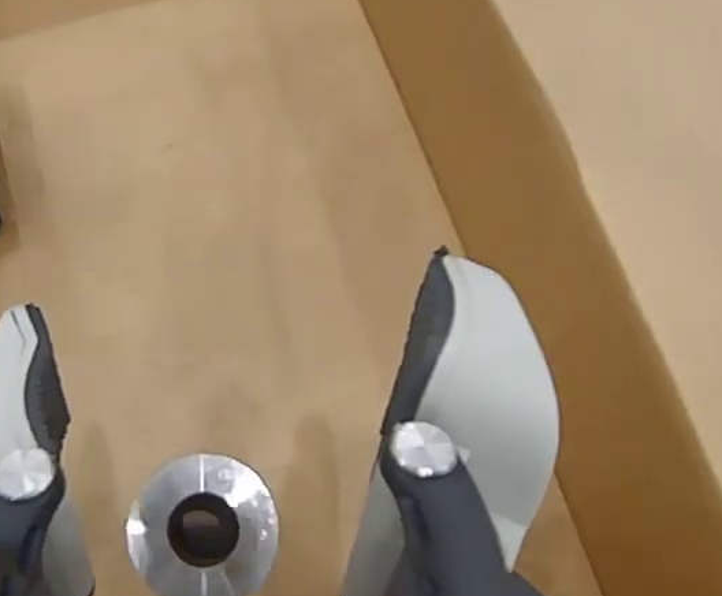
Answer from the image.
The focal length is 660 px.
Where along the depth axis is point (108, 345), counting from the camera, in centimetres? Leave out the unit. 21.6
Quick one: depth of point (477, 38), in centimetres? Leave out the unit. 21.3
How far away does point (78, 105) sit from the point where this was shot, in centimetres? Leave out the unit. 24.0
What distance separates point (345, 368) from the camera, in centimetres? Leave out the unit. 22.8
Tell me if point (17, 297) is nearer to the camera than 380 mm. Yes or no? yes
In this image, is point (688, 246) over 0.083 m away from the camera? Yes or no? yes
